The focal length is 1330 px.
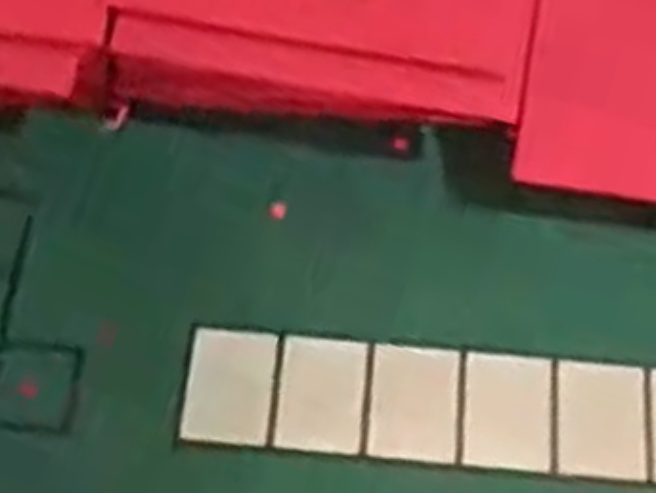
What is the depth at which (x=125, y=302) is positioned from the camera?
0.473 metres

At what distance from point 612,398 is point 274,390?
0.113 meters

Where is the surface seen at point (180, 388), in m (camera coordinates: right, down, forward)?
(-0.050, 0.048, 0.456)

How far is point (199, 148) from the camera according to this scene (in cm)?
48.7

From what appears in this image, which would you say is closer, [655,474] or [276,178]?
[655,474]

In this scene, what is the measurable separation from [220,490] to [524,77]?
6.74 inches

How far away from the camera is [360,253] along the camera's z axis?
0.493 metres

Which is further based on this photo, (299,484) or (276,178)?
(276,178)

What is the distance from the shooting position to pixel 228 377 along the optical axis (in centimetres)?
45.6

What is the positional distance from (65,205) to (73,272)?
0.086 ft

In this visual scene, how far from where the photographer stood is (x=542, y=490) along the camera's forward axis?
437mm

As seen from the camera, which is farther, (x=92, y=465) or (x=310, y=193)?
(x=310, y=193)

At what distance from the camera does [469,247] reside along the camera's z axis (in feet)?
1.622

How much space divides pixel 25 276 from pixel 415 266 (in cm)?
14.1

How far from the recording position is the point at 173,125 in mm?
488

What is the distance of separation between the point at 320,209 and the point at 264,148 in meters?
0.030

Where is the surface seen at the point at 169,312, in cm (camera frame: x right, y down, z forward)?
(-5.6, 2.3, 47.2)

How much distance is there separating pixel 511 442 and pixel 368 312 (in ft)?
0.249

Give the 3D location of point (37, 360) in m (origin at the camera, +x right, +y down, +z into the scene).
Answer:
(-0.100, 0.039, 0.463)

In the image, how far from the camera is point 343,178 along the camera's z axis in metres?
0.493

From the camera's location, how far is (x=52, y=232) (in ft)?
1.582
